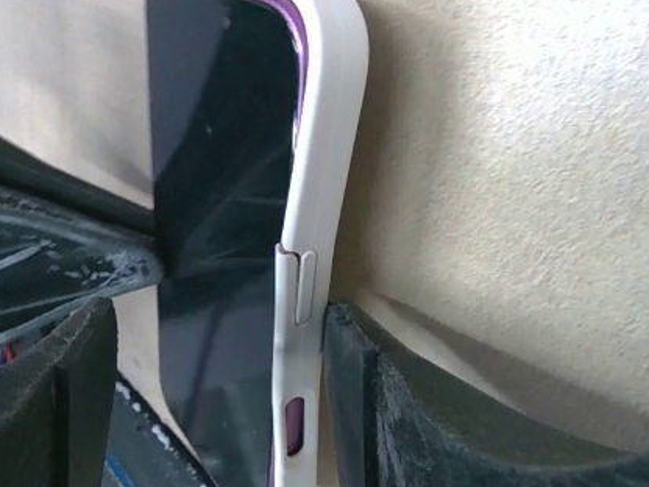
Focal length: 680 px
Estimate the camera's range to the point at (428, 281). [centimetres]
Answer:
14.8
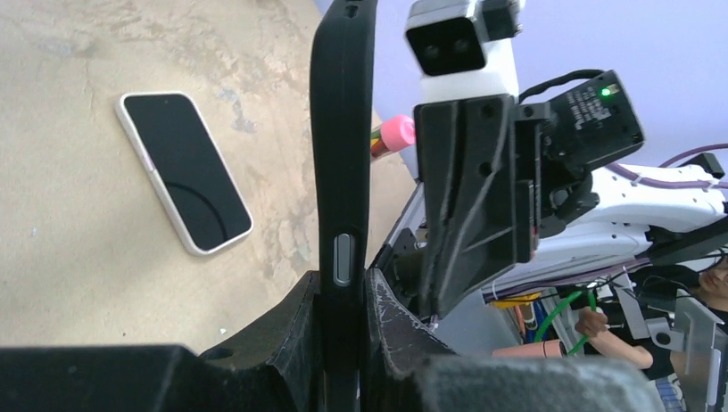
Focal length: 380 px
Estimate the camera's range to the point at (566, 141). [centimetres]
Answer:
26.9
